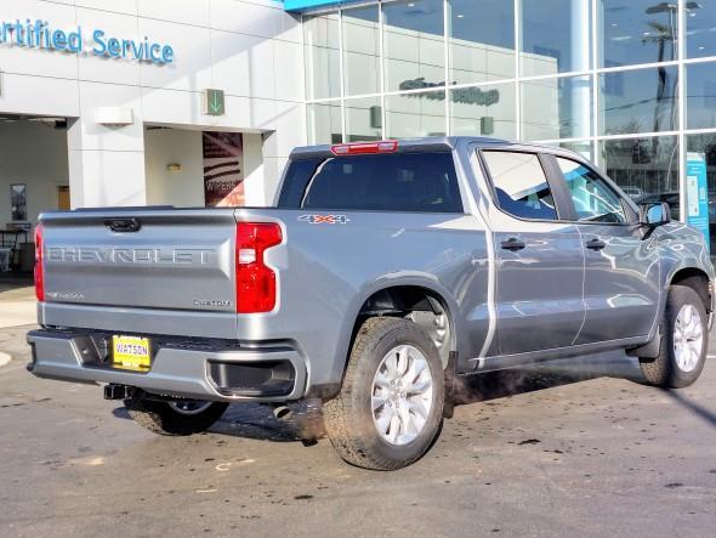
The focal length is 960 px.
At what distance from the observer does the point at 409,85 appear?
21.1 m

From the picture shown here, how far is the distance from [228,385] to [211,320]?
336mm

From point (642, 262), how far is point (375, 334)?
9.43 ft

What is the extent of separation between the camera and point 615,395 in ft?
24.7

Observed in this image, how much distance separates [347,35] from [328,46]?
1.99 ft

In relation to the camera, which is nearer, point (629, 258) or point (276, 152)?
point (629, 258)

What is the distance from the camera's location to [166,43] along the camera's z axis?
63.4ft

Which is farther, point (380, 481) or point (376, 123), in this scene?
point (376, 123)

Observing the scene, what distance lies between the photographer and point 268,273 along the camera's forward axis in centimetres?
467

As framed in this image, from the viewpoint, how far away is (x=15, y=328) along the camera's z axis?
44.0 ft

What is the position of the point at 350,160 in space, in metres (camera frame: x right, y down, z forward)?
(-0.06, -0.75, 6.69)

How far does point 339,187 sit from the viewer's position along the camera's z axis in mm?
6718

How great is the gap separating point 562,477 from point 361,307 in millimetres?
1433

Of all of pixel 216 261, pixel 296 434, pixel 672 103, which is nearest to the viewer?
pixel 216 261

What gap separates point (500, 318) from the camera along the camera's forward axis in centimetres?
601

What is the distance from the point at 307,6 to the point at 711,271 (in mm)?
15681

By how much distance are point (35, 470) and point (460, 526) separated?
2715 mm

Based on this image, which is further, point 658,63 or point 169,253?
point 658,63

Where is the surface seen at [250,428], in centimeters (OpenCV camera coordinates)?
(-74, 109, 655)

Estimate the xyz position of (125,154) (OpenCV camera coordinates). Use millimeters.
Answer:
(-4514, -2216, 18626)

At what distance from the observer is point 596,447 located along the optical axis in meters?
5.84

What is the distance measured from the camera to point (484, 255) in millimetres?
5884

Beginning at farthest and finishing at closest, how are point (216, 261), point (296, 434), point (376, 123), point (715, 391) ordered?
point (376, 123)
point (715, 391)
point (296, 434)
point (216, 261)
